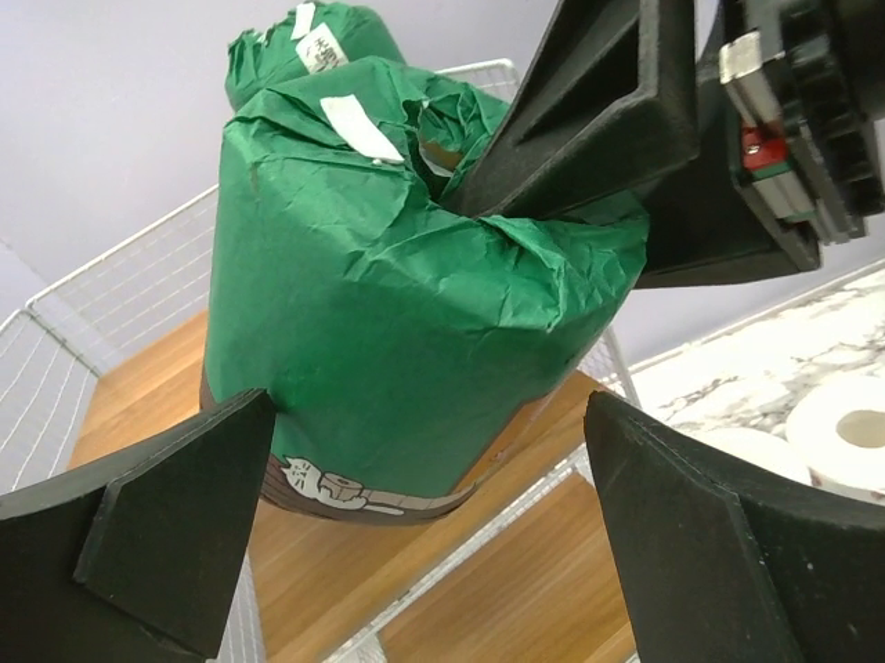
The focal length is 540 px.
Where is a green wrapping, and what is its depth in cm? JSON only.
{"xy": [397, 323], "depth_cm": 11.1}
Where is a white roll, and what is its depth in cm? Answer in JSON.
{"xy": [751, 445], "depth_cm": 45.3}
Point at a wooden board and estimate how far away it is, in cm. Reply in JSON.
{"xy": [535, 597], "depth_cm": 54.5}
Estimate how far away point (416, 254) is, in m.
0.11
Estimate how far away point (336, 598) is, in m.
0.36
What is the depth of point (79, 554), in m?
0.07
